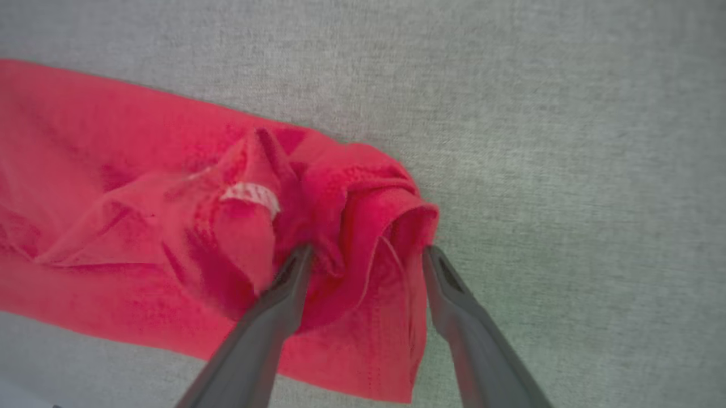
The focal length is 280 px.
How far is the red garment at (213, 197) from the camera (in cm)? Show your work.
Physical size ~ 12.7 cm
Endpoints: (178, 352), (233, 110)
Apparent size = sqrt((233 - 178)**2 + (352 - 110)**2) = 248 px
Depth = focal length * physical size / apparent size = 280 * 12.7 / 248 = 14.3 cm
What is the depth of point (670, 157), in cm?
10.6
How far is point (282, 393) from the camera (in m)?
0.140
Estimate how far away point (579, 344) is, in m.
0.115
